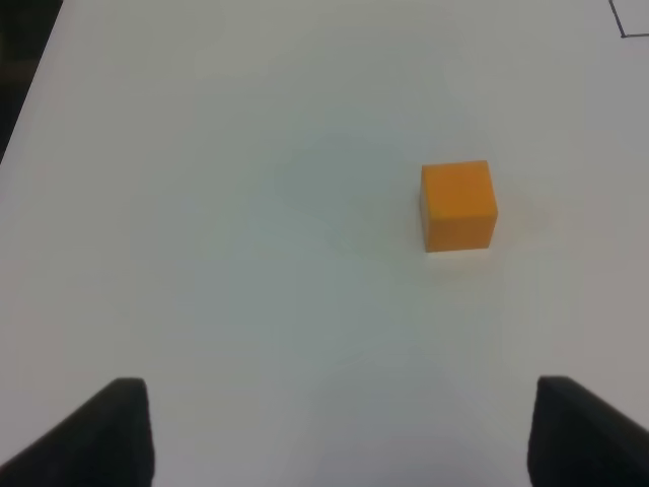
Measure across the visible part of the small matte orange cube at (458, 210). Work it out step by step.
Physical size ≈ 5.3 cm
Edges: (455, 164), (462, 249)
Size in pixels = √((462 - 455)² + (249 - 164)²) = 85 px
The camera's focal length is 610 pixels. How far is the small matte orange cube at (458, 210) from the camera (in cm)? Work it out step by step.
Depth = focal length · physical size / size in pixels = 610 · 5.3 / 85 = 38.0 cm
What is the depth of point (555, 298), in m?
0.37
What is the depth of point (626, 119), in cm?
43.5
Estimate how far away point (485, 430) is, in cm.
33.7
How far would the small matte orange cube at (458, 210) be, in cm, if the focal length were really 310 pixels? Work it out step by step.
Depth = focal length · physical size / size in pixels = 310 · 5.3 / 85 = 19.3 cm
